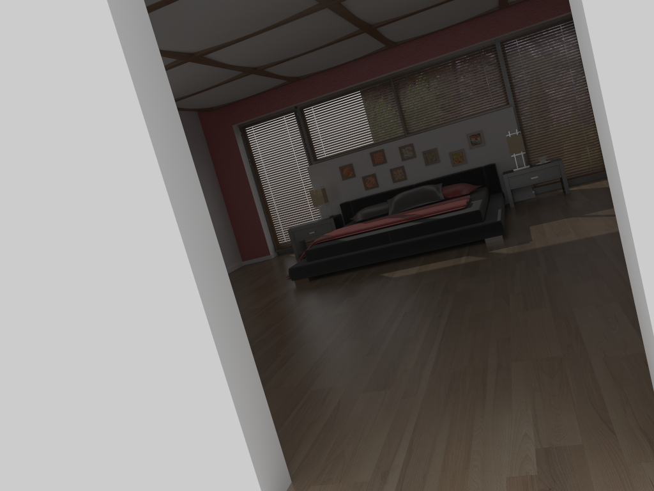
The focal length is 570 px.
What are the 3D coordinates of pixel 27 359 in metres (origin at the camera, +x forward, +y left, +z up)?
(2.02, 1.07, -0.41)

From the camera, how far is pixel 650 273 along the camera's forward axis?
1359 mm

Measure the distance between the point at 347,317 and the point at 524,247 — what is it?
1.67m

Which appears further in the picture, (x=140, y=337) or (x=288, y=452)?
(x=288, y=452)

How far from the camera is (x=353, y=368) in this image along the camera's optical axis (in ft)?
9.81

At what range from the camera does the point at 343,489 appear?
6.19ft

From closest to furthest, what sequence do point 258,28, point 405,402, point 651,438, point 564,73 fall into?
point 651,438 < point 405,402 < point 258,28 < point 564,73

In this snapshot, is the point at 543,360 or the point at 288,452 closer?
the point at 288,452

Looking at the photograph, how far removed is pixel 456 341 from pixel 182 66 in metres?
3.90

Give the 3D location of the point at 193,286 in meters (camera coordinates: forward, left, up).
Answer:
(1.75, 0.41, -0.13)

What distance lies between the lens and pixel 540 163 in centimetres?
702

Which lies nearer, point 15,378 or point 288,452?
point 15,378

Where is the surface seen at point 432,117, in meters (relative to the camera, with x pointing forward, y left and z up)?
(7.80, -1.45, 1.75)

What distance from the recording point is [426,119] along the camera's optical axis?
7823 mm

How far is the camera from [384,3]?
5.08 metres

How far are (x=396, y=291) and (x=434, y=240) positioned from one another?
45.8 inches

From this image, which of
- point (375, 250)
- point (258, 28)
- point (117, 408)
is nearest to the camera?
point (117, 408)

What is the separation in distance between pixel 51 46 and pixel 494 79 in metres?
6.69

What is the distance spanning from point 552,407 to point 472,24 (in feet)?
20.7

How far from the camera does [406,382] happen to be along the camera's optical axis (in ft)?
8.58

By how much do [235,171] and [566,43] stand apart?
4861mm

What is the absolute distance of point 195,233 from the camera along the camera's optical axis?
5.92 feet

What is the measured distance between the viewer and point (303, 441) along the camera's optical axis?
2.32 metres
